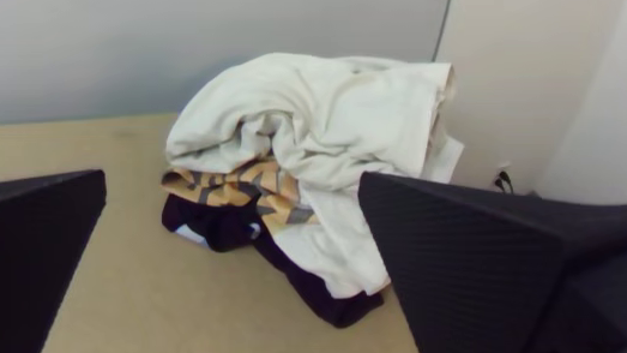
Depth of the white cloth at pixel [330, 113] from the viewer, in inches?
Approximately 14.0 inches.
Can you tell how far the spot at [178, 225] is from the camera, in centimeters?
About 41.4 centimeters from the camera.
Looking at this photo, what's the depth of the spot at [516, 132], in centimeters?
Somewhere near 119.2 centimeters.
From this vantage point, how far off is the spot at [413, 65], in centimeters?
The depth is 37.4 centimeters.
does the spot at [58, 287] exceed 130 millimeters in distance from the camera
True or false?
false
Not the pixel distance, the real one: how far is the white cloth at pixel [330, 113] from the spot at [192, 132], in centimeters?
About 12.1 centimeters.
